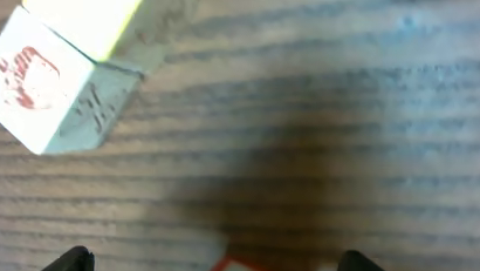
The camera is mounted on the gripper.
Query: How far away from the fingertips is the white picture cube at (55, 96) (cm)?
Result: 6
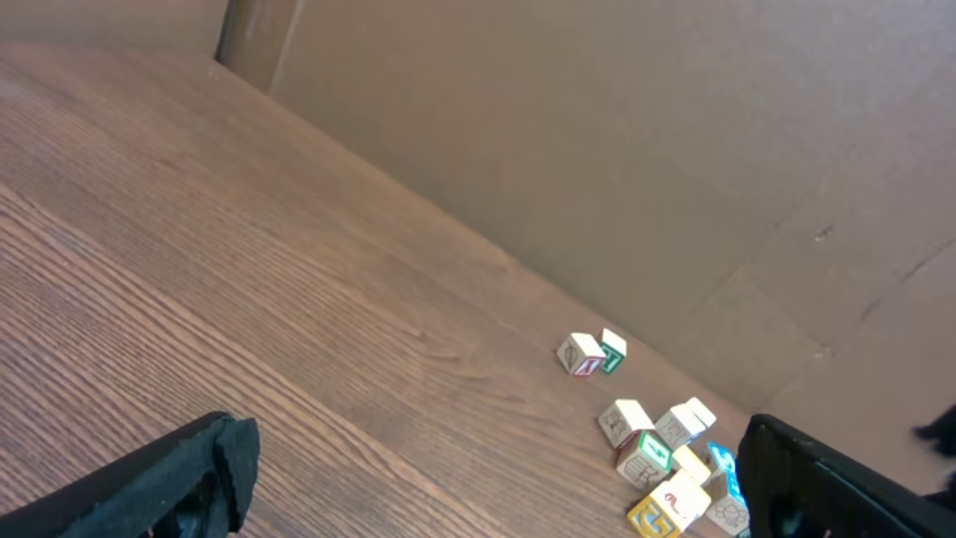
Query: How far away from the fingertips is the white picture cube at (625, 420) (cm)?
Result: 35
